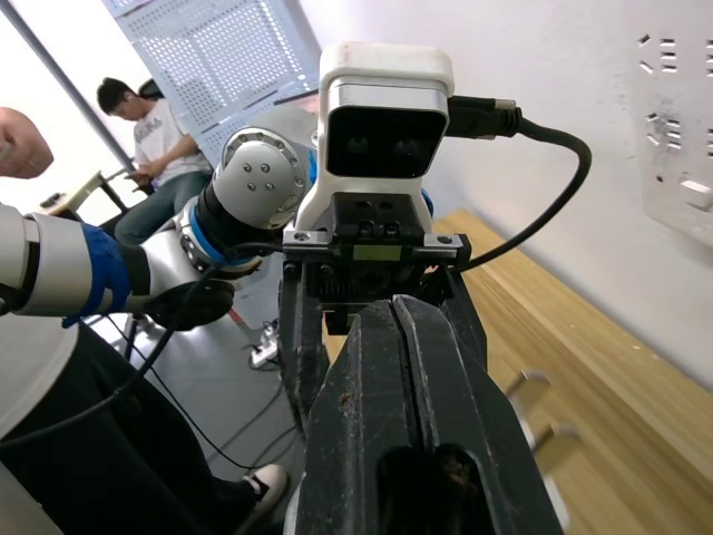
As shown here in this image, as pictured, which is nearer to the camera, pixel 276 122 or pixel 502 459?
pixel 502 459

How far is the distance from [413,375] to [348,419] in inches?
0.51

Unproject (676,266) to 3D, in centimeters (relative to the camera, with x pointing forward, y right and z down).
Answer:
(31.8, 23.5, -0.2)

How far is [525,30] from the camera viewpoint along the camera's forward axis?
1.117ft

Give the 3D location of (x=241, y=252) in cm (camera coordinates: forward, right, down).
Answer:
(29.1, -7.8, -1.1)

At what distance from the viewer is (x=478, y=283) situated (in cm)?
54.6

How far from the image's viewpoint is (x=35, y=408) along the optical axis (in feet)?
2.157

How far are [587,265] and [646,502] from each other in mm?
225

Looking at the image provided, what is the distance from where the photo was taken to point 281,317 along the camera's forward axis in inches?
6.14

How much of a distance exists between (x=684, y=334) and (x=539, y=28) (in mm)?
272

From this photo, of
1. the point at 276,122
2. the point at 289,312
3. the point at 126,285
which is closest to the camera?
the point at 289,312

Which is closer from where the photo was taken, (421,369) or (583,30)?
(421,369)

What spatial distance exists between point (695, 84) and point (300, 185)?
0.221m

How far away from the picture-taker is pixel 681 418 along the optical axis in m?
0.343

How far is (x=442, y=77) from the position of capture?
0.477 ft

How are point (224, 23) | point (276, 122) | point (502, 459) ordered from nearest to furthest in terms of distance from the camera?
point (502, 459)
point (276, 122)
point (224, 23)

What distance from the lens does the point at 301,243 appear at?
0.165 m

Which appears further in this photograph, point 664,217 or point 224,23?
point 224,23

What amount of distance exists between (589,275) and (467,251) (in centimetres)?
35.0

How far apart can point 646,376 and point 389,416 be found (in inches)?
16.01

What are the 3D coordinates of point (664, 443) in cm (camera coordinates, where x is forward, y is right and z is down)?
(33.5, 23.8, 13.4)

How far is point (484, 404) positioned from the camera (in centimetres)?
6.8

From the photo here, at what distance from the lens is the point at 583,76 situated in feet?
1.000
